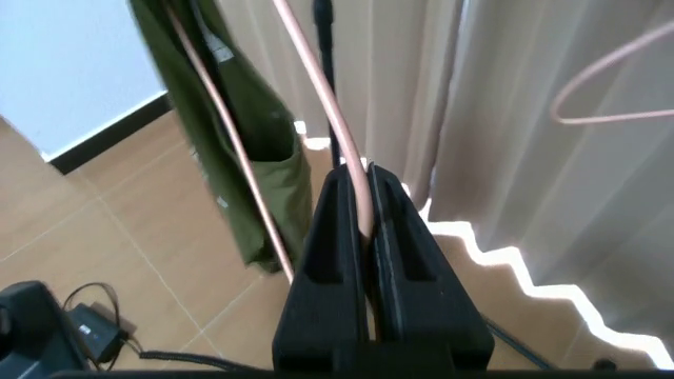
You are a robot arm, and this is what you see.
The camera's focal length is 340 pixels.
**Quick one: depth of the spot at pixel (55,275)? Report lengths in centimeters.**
~126.4 centimeters

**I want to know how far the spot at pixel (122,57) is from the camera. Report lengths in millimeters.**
~1536 millimeters

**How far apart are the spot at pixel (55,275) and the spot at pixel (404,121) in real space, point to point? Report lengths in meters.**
~1.372 meters

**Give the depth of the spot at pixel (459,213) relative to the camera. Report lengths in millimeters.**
~1055 millimeters

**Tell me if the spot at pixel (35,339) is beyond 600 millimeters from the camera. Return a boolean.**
false

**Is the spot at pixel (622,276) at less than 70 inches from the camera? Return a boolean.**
true

